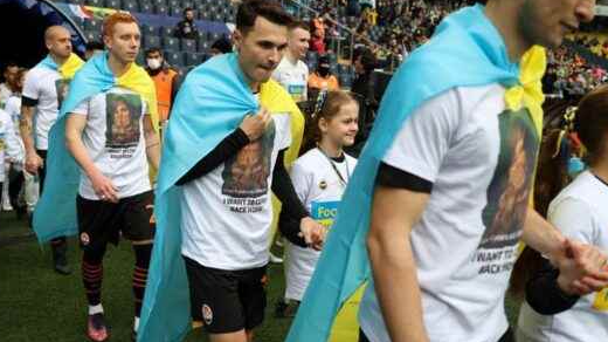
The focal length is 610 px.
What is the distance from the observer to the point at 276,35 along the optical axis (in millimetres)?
2537

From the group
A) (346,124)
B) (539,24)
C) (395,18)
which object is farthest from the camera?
(395,18)

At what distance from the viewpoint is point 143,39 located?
1237 cm

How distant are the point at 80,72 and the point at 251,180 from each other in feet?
5.76

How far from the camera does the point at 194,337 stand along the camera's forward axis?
4.13 m

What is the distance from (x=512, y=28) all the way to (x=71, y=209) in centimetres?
373

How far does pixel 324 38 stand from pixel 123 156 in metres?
14.3

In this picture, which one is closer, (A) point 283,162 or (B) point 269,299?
(A) point 283,162

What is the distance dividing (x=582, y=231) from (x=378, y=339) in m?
0.96

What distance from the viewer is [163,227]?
270 centimetres

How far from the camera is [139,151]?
3943mm

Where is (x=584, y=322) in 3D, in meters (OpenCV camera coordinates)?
(0.93, 0.50, 2.09)

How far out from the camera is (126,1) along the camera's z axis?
14447mm

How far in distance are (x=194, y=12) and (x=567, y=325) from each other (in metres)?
15.0

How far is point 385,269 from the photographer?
1257 mm

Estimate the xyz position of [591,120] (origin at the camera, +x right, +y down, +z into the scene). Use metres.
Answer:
(1.02, -0.18, 2.27)

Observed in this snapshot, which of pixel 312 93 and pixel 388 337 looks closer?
pixel 388 337

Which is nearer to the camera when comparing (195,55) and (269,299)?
(269,299)

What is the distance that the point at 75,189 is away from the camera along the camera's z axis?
4.33 meters

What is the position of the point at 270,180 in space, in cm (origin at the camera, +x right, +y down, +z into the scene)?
(-15, 5, 276)

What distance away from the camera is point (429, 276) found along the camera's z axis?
1401mm

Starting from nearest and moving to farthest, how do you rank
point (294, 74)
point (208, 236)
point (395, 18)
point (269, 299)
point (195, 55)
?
point (208, 236)
point (269, 299)
point (294, 74)
point (195, 55)
point (395, 18)

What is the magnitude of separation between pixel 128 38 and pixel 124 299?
7.04 feet
